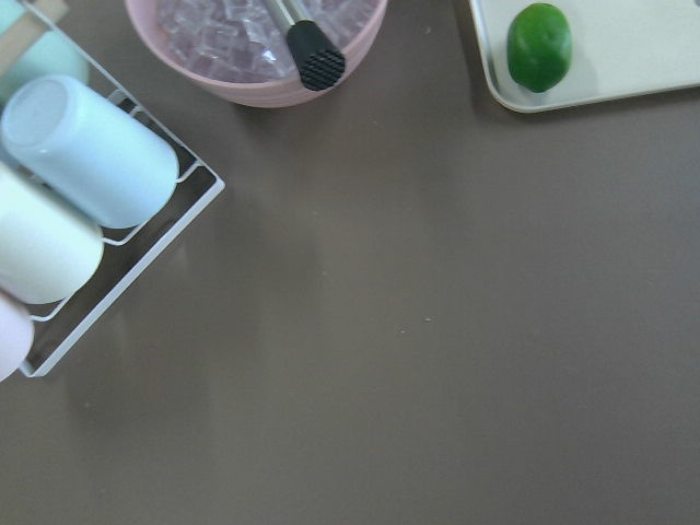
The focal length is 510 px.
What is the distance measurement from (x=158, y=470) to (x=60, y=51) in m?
0.320

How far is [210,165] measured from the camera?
445mm

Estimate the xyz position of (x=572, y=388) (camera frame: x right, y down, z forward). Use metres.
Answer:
(0.169, 0.094, 0.387)

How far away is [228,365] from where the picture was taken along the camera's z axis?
1.356ft

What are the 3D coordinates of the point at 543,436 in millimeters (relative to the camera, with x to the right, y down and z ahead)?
(145, 129, 383)

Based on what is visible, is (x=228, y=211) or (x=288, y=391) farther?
(x=228, y=211)

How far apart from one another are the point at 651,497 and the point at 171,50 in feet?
1.599

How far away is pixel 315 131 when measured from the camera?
44.3 cm

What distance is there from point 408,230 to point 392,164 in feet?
0.193

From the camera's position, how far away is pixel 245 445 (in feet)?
1.315

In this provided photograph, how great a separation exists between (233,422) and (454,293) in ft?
0.669

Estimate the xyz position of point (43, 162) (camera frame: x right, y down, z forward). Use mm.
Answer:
(-176, -59, 290)

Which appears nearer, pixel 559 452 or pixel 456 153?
pixel 559 452

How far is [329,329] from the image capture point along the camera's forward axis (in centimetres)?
41.1

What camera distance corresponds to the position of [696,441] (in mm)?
373

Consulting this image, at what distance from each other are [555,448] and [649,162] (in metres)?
0.241

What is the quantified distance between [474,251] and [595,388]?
0.139 meters

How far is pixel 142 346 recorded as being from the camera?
1.385 feet

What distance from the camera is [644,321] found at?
0.392 metres

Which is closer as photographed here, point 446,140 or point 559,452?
point 559,452

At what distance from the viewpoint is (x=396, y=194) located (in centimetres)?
42.6
